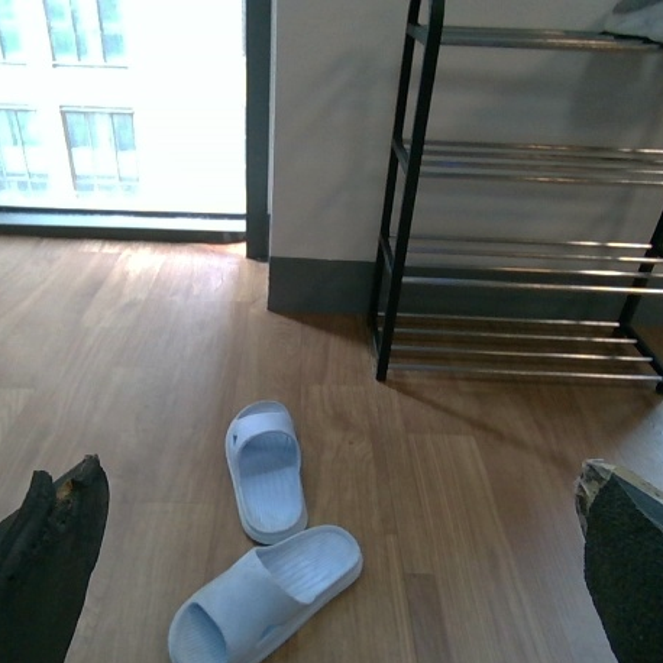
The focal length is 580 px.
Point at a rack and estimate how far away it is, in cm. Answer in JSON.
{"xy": [490, 343], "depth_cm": 104.1}
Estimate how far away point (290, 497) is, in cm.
70.0
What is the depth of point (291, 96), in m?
0.935
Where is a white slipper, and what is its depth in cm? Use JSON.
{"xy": [238, 618], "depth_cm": 54.4}
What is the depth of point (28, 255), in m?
1.398
